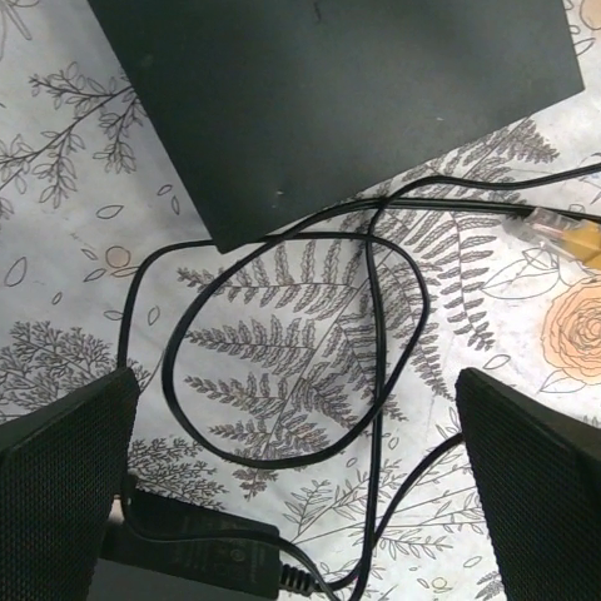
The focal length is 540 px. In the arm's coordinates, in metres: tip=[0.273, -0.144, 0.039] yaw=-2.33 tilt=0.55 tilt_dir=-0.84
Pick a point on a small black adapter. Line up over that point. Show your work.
Small black adapter: at (180, 569)
Where the gripper would land: (295, 334)
Gap right in the image ≈ -0.038 m
Gap up in the image ≈ -0.070 m
Image right, in the arm's axes = (cos(yaw), sin(yaw)) = (cos(-2.33), sin(-2.33)) = (-0.688, -0.725)
Image up, in the arm's axes = (-sin(yaw), cos(yaw)) = (0.725, -0.688)
Move = gap right × image right + gap up × image up = -0.038 × (-0.688, -0.725) + (-0.070) × (0.725, -0.688) = (-0.025, 0.076) m
New position = tip + move = (0.273, -0.144) + (-0.025, 0.076) = (0.248, -0.068) m
Length of the move = √((-0.025)² + 0.076²) = 0.080 m
Lined up already (within 0.02 m)? 0.080 ≥ 0.02, so no
